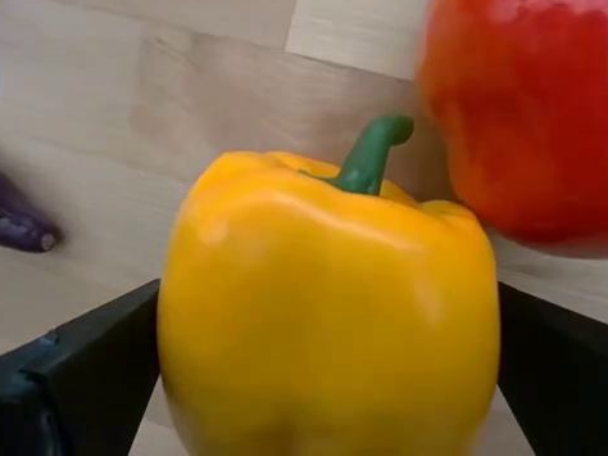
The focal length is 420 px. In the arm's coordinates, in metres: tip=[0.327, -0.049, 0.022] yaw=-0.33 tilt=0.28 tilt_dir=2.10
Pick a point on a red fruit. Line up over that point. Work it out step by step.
Red fruit: pixel (559, 109)
Spot straight below the gripper: (329, 298)
Error right in the image ≈ 0.041 m
Error up in the image ≈ 0.046 m
Image right, in the arm's axes = (cos(yaw), sin(yaw)) = (cos(-0.33), sin(-0.33)) = (0.946, -0.324)
Image up, in the arm's axes = (-sin(yaw), cos(yaw)) = (0.324, 0.946)
Move = error right · image right + error up · image up = 0.041 · (0.946, -0.324) + 0.046 · (0.324, 0.946) = (0.054, 0.030) m
Target = tip + move = (0.327, -0.049) + (0.054, 0.030) = (0.381, -0.019) m
Length of the move = √(0.054² + 0.030²) = 0.062 m
Already lined up (within 0.02 m)? 0.062 ≥ 0.02, so no
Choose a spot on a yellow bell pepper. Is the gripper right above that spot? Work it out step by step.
Yellow bell pepper: pixel (322, 314)
Spot straight below the gripper: (329, 298)
Error right in the image ≈ 0.003 m
Error up in the image ≈ 0.010 m, ignoring height (the point only appears below the landing spot because of the viewpoint)
Image right, in the arm's axes = (cos(yaw), sin(yaw)) = (cos(-0.33), sin(-0.33)) = (0.946, -0.324)
Image up, in the arm's axes = (-sin(yaw), cos(yaw)) = (0.324, 0.946)
Move = error right · image right + error up · image up = 0.003 · (0.946, -0.324) + 0.010 · (0.324, 0.946) = (0.006, 0.008) m
Target = tip + move = (0.327, -0.049) + (0.006, 0.008) = (0.333, -0.041) m
Length of the move = √(0.006² + 0.008²) = 0.010 m
Lined up (within 0.02 m)? 0.010 < 0.02, so yes
